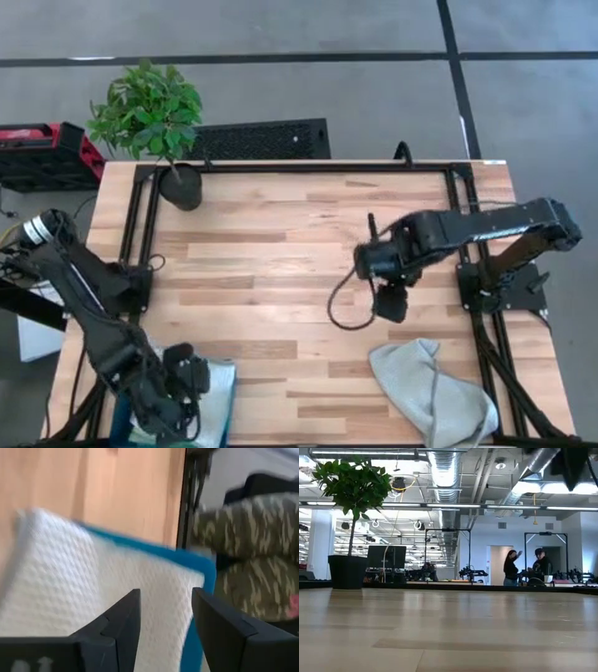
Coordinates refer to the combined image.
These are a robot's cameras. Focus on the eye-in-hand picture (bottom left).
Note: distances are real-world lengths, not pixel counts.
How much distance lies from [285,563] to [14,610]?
2.187ft

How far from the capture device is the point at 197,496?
293 mm

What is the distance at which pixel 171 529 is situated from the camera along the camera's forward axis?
0.937 feet

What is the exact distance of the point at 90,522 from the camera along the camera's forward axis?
247 mm

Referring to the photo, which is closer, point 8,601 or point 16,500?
point 8,601

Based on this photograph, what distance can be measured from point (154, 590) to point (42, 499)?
0.17 meters

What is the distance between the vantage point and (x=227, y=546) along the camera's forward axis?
617mm

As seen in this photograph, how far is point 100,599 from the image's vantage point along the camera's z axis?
182 mm

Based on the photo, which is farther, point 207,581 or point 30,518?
point 207,581

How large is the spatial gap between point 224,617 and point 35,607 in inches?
5.35

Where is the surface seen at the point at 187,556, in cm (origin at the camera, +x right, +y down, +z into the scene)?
(4.0, -0.4, 21.6)

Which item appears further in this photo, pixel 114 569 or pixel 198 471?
pixel 198 471

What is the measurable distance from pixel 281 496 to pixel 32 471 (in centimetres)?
68.2

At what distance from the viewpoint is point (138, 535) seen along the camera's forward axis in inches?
10.53

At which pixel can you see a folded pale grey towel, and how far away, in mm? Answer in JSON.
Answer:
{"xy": [95, 603], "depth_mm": 178}

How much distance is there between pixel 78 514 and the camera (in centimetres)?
24.2

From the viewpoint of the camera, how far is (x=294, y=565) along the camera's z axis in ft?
1.93

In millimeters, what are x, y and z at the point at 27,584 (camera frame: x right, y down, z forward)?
(-87, 17, 141)
